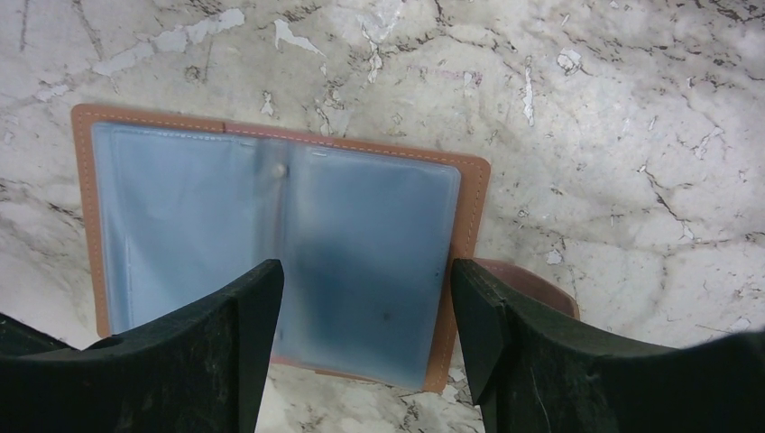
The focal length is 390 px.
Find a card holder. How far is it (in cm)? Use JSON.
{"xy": [221, 202], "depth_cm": 15.7}
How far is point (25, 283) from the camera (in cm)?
17.8
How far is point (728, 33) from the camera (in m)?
0.129
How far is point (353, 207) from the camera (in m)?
0.154
